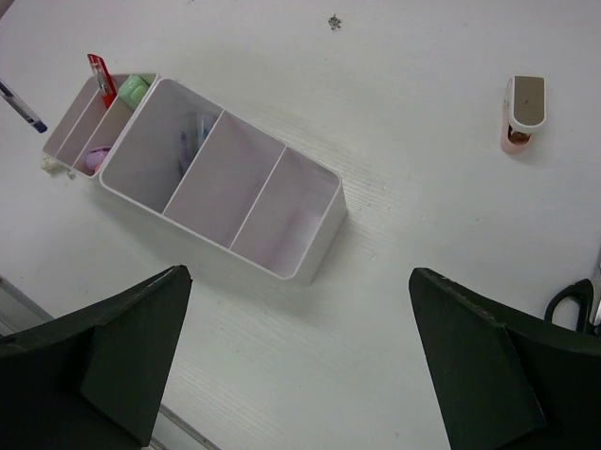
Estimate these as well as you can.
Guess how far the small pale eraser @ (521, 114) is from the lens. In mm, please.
311
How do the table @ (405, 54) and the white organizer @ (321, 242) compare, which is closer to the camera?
white organizer
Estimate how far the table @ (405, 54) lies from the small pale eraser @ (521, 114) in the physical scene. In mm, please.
140
